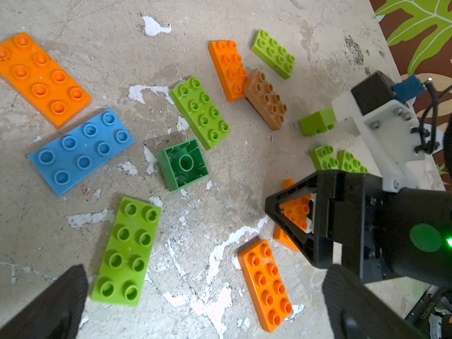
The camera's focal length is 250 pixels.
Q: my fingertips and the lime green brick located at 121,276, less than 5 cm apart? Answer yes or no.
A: no
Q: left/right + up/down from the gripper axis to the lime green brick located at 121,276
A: left by 5.9 cm / down by 6.6 cm
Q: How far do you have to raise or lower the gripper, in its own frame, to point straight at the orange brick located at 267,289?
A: down by 12.6 cm
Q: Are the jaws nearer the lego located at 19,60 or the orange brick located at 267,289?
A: orange brick
